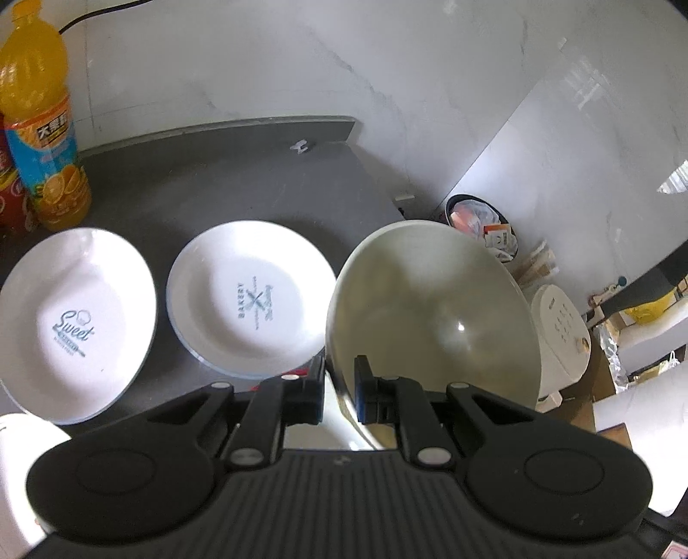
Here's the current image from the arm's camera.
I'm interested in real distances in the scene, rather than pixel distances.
If I drew a straight line from the point at (420, 338) to the point at (359, 231), how long would it be?
Answer:
The point at (420, 338) and the point at (359, 231) sit about 10.4 inches from each other.
Give me the depth of the point at (152, 111).
Answer:
Measured from the camera, the point at (152, 111) is 12.6 inches away.
Checking: how far is the point at (359, 231) from my camera right now?
Answer:
The depth of the point at (359, 231) is 17.8 inches.
